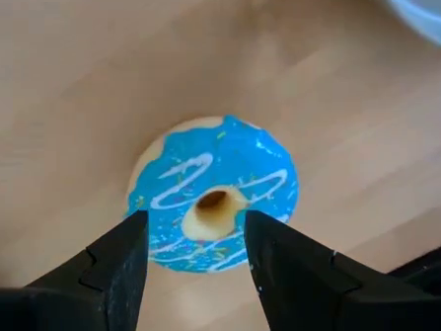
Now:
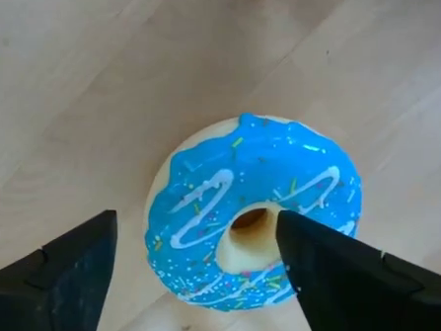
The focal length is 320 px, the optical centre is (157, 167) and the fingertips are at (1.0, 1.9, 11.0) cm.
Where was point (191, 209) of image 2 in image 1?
[174, 179]
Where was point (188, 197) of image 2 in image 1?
[174, 168]
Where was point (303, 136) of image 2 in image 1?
[268, 142]
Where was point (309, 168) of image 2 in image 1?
[267, 167]
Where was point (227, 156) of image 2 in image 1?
[211, 144]
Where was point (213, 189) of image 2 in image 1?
[195, 166]
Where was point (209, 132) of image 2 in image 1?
[198, 123]
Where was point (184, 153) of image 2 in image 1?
[178, 135]
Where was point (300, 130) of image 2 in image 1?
[267, 137]
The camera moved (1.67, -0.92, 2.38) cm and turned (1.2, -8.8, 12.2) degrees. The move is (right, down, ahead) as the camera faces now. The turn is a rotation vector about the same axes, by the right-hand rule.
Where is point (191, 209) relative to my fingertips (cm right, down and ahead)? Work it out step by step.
Match in image 1: (174, 179)
Lens distortion: small
With the camera's turn undone = (174, 179) rotated by (-1.2, 8.8, -12.2) degrees = (227, 177)
Disparity in x = 227 − 191 = 36 px
Pixels from centre = 227 − 157 = 70 px
Depth = (focal length × move right − pixels from centre × move ahead) / disparity = (320 × 1.67 − 70 × 2.38) / 36 = (534.4 − 166.6) / 36 = 367.8 / 36 = 10.2 cm
Right of the camera = (x − centre x) × depth / focal length = (191 − 157) × 10.2 / 320 = 1.1 cm
Down from the camera = (y − centre y) × depth / focal length = (209 − 167) × 10.2 / 320 = 1.3 cm
From the fingertips = (right, down, depth) − fingertips = (1.1, 1.3, 10.2) − (1.0, 1.9, 11.0) = (0.1, -0.6, -0.8) cm
If I closed now, would that point be between the fingertips? yes
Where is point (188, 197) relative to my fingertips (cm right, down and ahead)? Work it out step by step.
Match in image 1: (174, 168)
Lens distortion: small
With the camera's turn undone = (174, 168) rotated by (-1.2, 8.8, -12.2) degrees = (224, 166)
Disparity in x = 224 − 188 = 36 px
Pixels from centre = 224 − 157 = 67 px
Depth = (focal length × move right − pixels from centre × move ahead) / disparity = (320 × 1.67 − 67 × 2.38) / 36 = (534.4 − 159.46) / 36 = 374.94 / 36 = 10.4 cm
Right of the camera = (x − centre x) × depth / focal length = (188 − 157) × 10.4 / 320 = 1.0 cm
Down from the camera = (y − centre y) × depth / focal length = (197 − 167) × 10.4 / 320 = 1.0 cm
From the fingertips = (right, down, depth) − fingertips = (1.0, 1.0, 10.4) − (1.0, 1.9, 11.0) = (0.0, -0.9, -0.6) cm
If I closed now, would that point be between the fingertips? maybe
